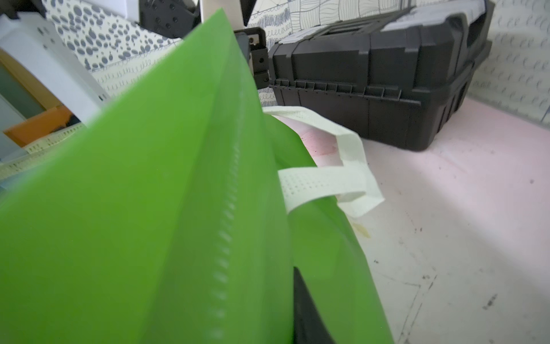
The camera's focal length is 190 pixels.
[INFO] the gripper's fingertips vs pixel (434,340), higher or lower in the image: higher
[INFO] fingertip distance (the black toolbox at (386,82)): 34 cm
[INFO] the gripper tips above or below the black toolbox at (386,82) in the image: below
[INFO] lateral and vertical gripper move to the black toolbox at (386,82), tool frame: 18 cm to the right, then 6 cm up
